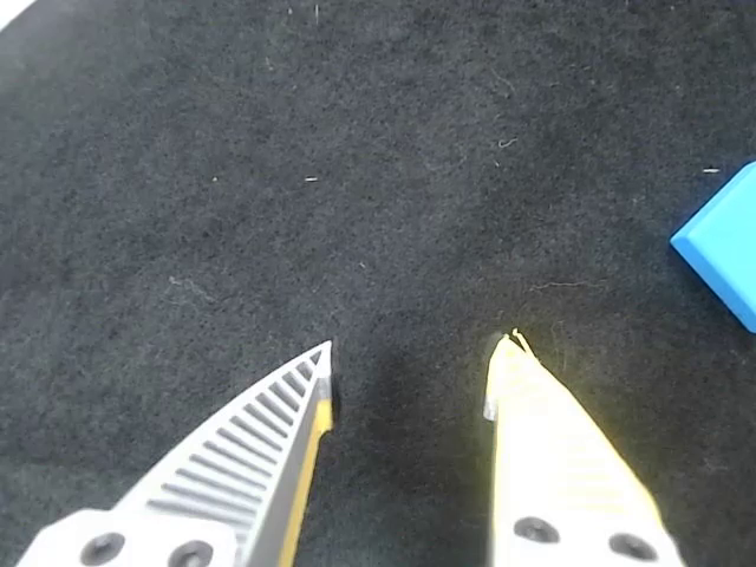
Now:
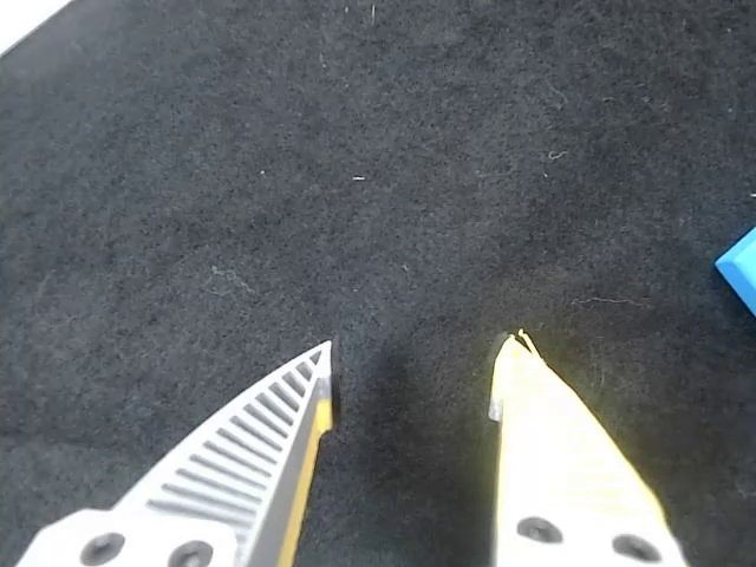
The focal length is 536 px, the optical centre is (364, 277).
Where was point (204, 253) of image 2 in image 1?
[161, 264]
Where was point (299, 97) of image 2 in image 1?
[247, 101]
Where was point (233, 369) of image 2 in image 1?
[196, 377]
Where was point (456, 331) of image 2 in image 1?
[417, 325]
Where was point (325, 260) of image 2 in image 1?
[282, 263]
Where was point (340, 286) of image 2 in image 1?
[299, 288]
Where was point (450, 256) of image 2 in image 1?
[407, 251]
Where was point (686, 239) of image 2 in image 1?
[641, 218]
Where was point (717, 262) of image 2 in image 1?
[672, 239]
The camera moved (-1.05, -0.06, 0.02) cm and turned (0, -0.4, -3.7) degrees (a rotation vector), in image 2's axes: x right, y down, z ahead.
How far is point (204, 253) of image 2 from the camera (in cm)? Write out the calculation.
In image 1: (161, 264)
Lens distortion: small
Corrected for the turn = (161, 264) rotated by (0, 0.4, 3.7) degrees = (167, 251)
Shift in x = 167 - 204 = -37 px
Pixels from centre = 167 - 364 = -197 px
Depth = (focal length · move right - pixels from centre · move ahead) / shift = (536 · (-1.05) - (-197) · 0.02) / (-37) = (-562.8 - (-3.94)) / (-37) = -558.86 / (-37) = 15.1 cm
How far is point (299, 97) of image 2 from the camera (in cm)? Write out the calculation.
In image 1: (247, 101)
Lens distortion: small
Corrected for the turn = (247, 101) rotated by (0, 0.4, 3.7) degrees = (262, 94)
Shift in x = 262 - 299 = -37 px
Pixels from centre = 262 - 364 = -102 px
Depth = (focal length · move right - pixels from centre · move ahead) / shift = (536 · (-1.05) - (-102) · 0.02) / (-37) = (-562.8 - (-2.04)) / (-37) = -560.76 / (-37) = 15.2 cm
